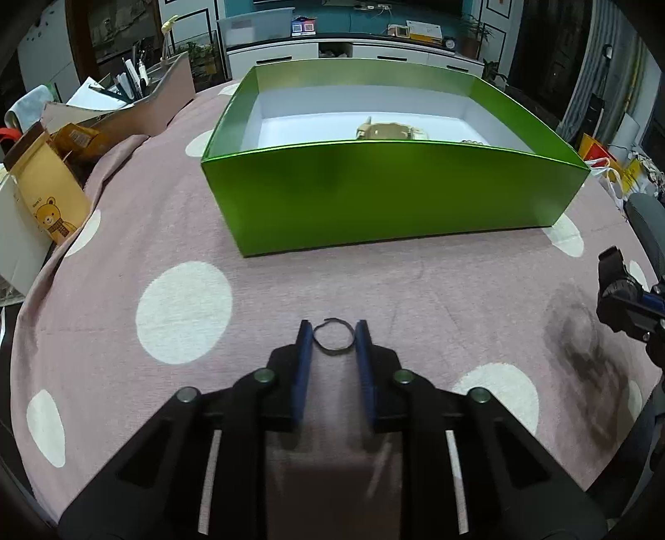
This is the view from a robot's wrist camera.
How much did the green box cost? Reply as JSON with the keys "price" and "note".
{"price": null, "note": "The photo can't show what the box cost."}
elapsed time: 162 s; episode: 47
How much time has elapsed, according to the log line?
The elapsed time is 162 s.
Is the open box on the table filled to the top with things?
No, it's mostly empty.
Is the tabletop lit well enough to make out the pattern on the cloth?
Yes, the light is bright enough to see the cloth's pattern clearly.
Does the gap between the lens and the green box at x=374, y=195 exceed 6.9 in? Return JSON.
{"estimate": false}
